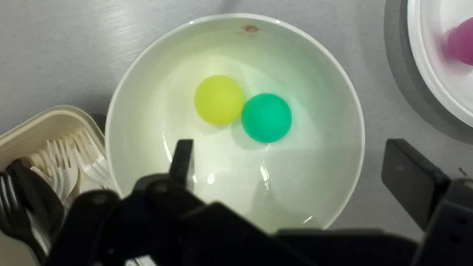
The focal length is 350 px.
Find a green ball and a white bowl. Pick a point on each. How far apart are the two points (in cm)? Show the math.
Green ball: at (266, 118), depth ≈ 26.9 cm
White bowl: at (318, 167), depth ≈ 27.5 cm
Offset in the image plane ≈ 5.6 cm
Depth offset = 27.5 − 26.9 = 0.6 cm
Distance = √(offset in the image plane² + depth offset²) = √(5.6² + 0.6²) = 5.6 cm
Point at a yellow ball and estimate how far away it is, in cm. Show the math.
Location: (218, 100)
Edges: (219, 75), (219, 126)
Span in pixels = 126 − 75 = 51 px
Physical span ≈ 4.0 cm
Distance = focal length × physical span / span in pixels = 350 × 4.0 / 51 = 27.5 cm
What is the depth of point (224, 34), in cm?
25.0
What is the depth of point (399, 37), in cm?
29.8
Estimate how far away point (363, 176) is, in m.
0.323
